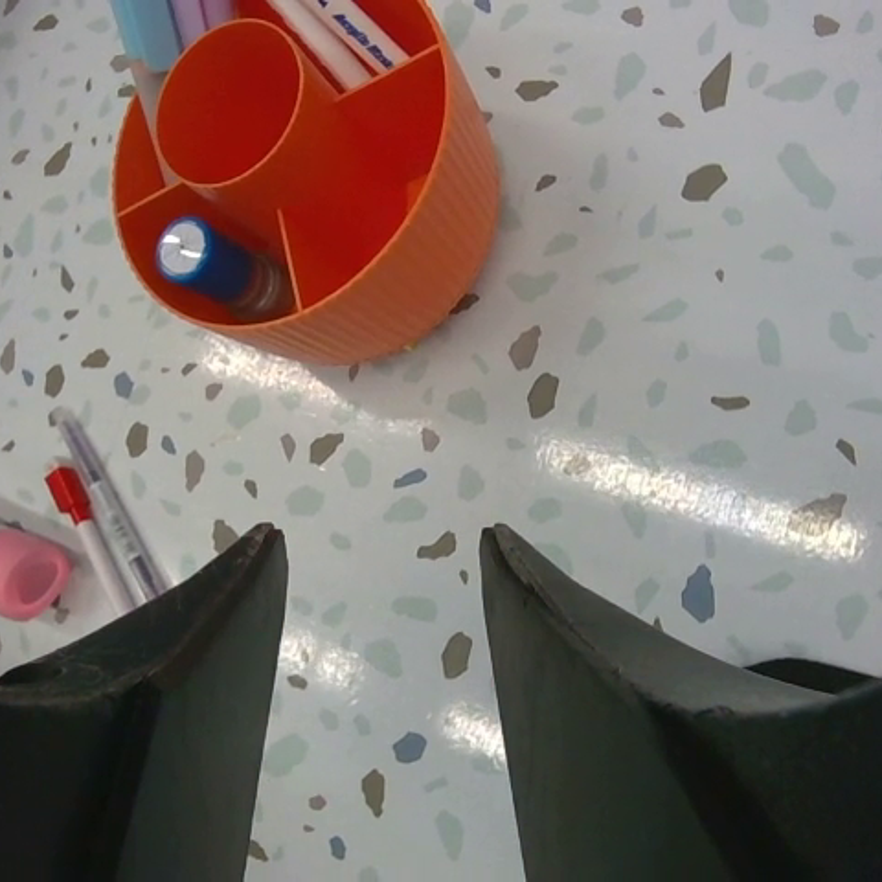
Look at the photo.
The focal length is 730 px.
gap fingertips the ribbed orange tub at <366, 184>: 187 mm
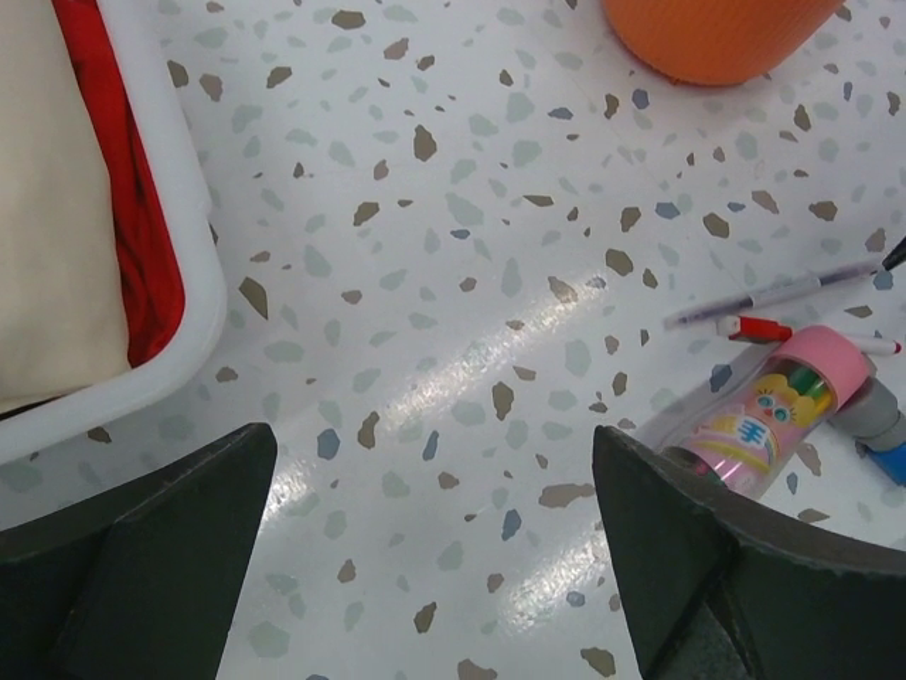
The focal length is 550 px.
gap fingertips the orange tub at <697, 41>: 301 mm
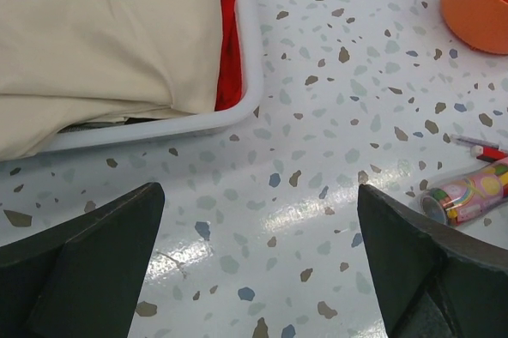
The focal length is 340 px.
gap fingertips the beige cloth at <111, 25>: 185 mm
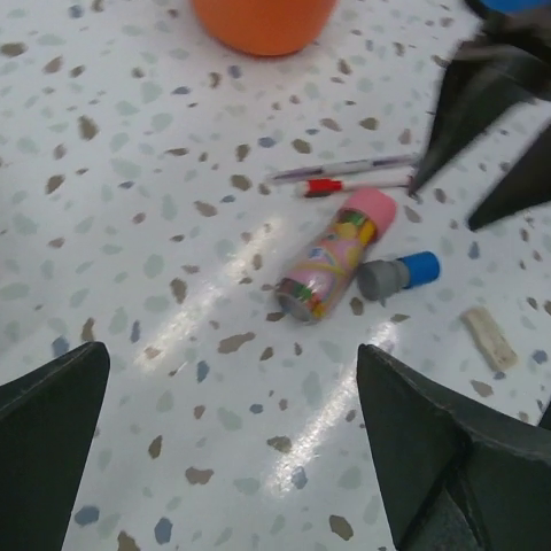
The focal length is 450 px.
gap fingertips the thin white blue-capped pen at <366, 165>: 315 mm
